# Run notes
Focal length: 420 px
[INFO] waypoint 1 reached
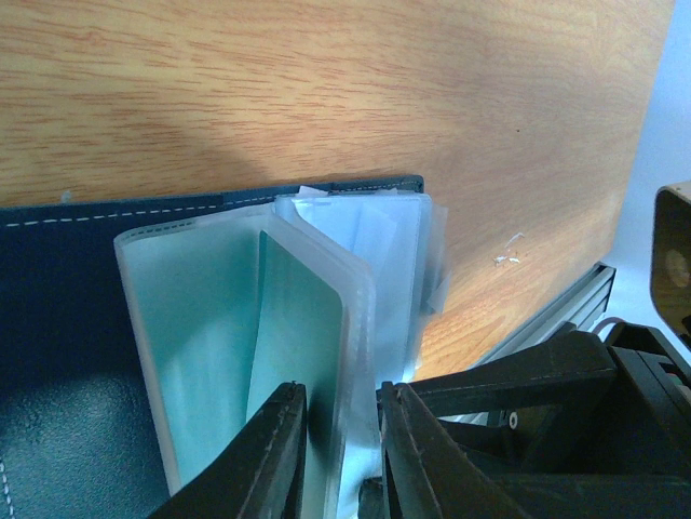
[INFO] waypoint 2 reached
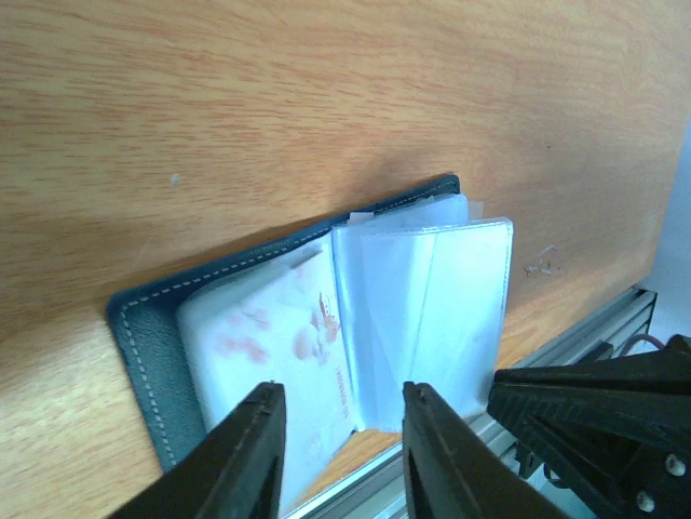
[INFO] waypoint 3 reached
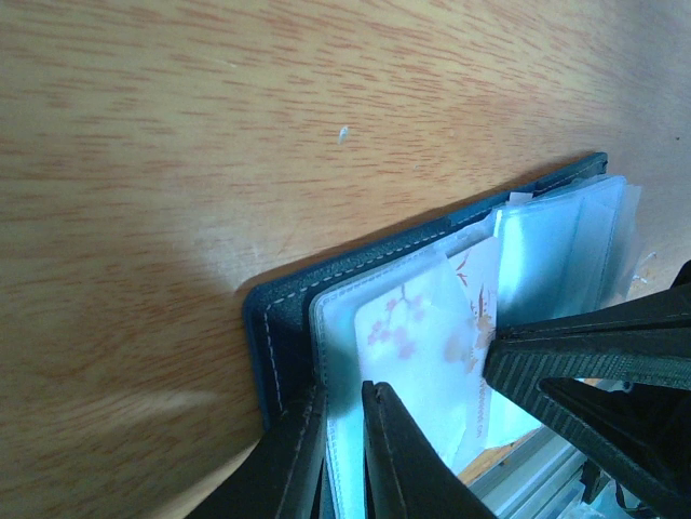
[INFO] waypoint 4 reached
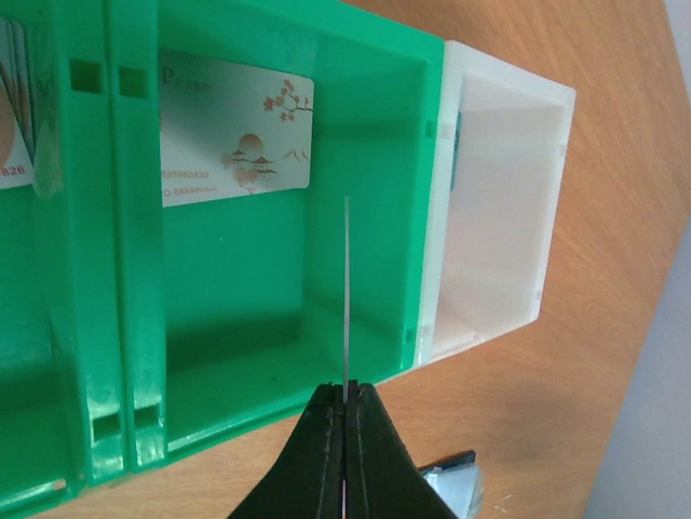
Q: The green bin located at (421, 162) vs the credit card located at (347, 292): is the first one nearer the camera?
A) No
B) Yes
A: B
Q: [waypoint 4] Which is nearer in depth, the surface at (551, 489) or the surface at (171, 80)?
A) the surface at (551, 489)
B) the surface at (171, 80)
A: B
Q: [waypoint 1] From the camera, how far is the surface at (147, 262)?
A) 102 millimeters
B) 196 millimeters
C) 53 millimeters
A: A
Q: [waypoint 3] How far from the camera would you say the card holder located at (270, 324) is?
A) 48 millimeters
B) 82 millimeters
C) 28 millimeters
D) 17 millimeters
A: B
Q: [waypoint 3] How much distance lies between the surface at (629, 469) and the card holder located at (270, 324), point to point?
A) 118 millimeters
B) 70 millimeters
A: A
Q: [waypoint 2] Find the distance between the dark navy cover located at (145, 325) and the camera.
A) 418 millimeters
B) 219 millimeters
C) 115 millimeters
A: C
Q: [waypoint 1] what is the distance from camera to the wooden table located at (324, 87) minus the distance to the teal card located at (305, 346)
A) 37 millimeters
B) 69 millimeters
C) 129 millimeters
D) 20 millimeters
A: A
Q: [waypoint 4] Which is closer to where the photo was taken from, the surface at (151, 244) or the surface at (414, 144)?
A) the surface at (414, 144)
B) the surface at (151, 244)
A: B
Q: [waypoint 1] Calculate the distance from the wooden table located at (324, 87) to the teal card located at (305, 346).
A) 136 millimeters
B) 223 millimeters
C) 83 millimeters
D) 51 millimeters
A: C
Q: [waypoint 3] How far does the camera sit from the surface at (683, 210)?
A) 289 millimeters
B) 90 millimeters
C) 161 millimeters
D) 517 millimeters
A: A
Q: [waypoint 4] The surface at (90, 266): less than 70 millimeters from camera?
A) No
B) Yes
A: A
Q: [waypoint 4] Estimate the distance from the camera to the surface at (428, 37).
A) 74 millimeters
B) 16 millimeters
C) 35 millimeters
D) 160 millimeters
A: D
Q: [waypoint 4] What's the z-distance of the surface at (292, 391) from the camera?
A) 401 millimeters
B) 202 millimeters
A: B
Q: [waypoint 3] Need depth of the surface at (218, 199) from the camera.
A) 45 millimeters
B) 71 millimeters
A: B
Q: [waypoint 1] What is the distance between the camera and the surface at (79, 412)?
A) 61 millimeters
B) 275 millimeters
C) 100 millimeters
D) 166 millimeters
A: C
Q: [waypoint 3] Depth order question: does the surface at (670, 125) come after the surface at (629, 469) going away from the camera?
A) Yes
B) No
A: A
